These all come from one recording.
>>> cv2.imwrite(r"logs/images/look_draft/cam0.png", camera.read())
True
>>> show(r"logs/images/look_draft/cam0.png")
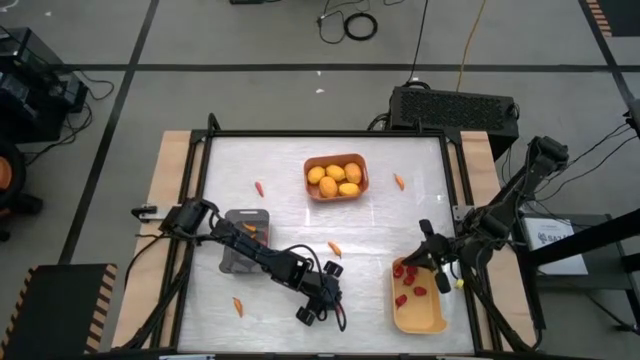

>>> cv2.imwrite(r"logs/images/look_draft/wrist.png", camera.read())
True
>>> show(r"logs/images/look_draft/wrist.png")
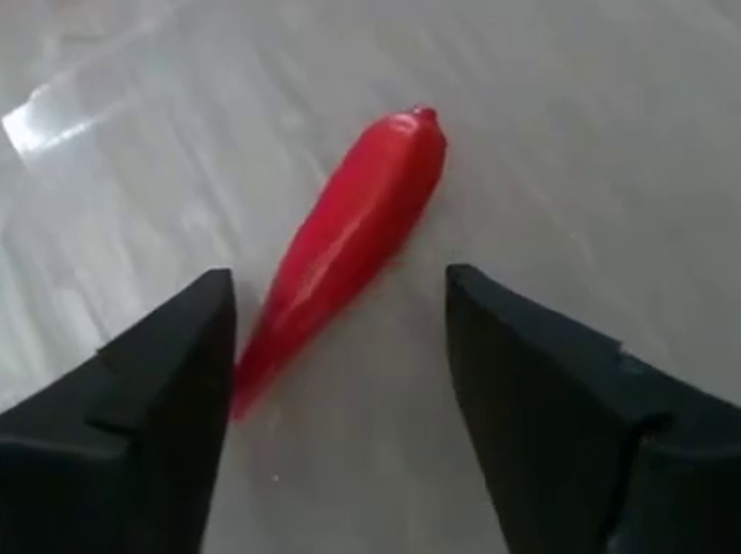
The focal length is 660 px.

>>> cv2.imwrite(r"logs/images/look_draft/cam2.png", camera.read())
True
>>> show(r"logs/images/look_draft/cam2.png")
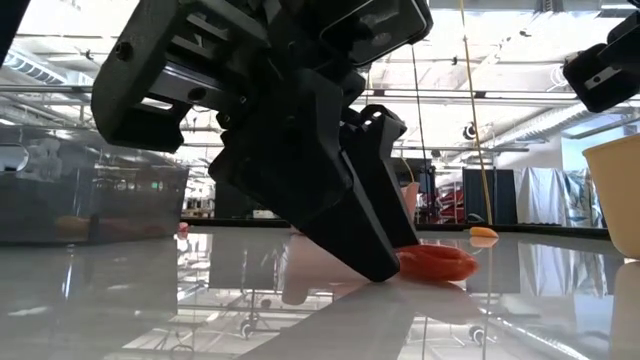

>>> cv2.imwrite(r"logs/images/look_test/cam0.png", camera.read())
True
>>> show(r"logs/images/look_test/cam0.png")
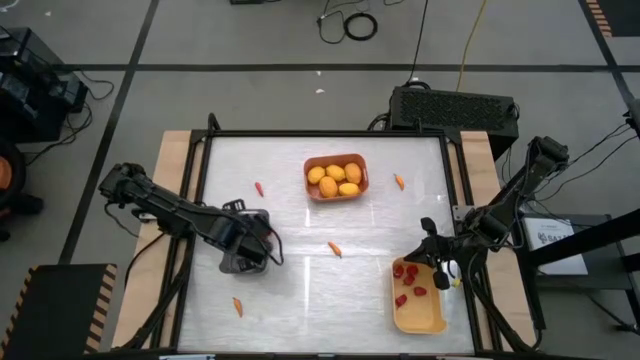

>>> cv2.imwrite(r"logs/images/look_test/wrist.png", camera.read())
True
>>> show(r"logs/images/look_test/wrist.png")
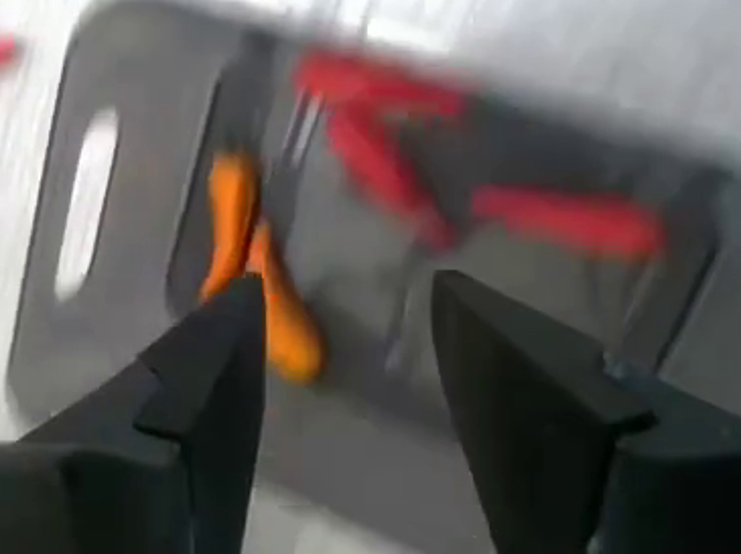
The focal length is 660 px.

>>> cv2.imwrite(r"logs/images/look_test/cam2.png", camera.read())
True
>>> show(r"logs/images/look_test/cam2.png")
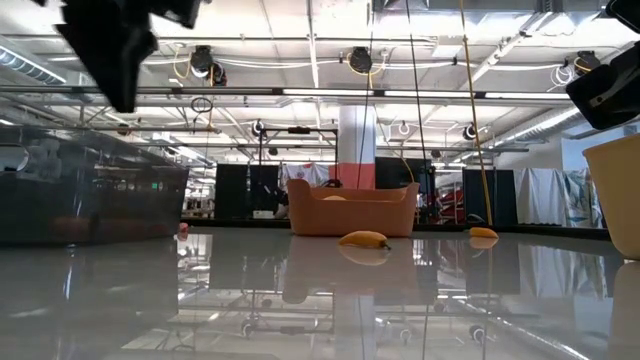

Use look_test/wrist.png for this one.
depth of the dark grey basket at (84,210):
0.263 m
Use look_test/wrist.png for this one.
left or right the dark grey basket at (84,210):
left
